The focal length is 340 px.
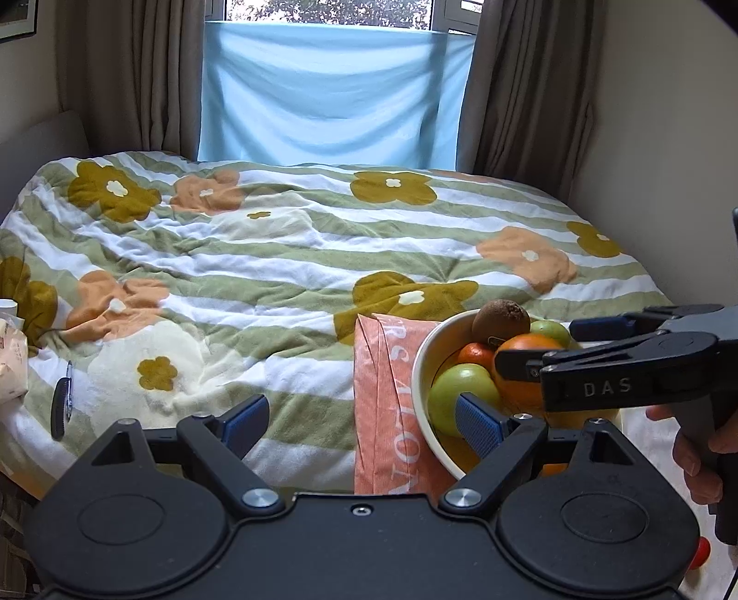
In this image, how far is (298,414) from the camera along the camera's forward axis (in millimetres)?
477

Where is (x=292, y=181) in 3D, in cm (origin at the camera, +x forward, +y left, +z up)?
(98.5, 21.4, 42.9)

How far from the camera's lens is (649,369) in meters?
0.101

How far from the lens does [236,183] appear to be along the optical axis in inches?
38.47

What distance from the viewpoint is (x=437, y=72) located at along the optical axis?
1.185m

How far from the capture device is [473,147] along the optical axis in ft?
4.362

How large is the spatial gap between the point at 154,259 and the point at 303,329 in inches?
18.02

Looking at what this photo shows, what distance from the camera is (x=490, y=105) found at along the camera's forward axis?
118.5cm

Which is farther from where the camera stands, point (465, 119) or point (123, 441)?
point (465, 119)

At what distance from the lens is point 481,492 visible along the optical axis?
2.48 inches

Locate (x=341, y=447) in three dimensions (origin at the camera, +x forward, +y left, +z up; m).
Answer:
(0.456, 0.028, -0.176)

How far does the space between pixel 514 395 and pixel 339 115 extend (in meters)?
1.425

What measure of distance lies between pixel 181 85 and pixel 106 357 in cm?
115.0

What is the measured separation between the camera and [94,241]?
660 mm

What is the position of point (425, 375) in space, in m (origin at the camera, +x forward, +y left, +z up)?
(0.270, -0.051, -0.043)

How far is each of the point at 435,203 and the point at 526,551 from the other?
1.036 m

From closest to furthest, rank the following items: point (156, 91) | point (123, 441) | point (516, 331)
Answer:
1. point (123, 441)
2. point (516, 331)
3. point (156, 91)

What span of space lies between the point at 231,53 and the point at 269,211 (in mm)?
855

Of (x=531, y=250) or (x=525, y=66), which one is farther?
(x=525, y=66)

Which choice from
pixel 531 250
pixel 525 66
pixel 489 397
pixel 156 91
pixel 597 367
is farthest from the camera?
pixel 525 66

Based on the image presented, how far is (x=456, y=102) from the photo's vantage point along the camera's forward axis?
1.289 m

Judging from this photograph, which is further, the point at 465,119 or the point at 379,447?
the point at 465,119

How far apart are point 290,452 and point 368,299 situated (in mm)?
339
